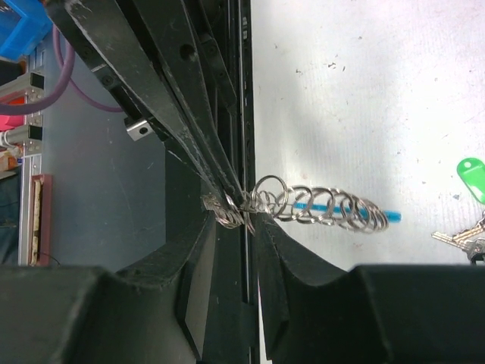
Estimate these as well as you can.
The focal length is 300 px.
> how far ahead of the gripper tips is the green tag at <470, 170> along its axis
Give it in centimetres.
11.1
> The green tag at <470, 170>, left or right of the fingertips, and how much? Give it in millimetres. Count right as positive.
227
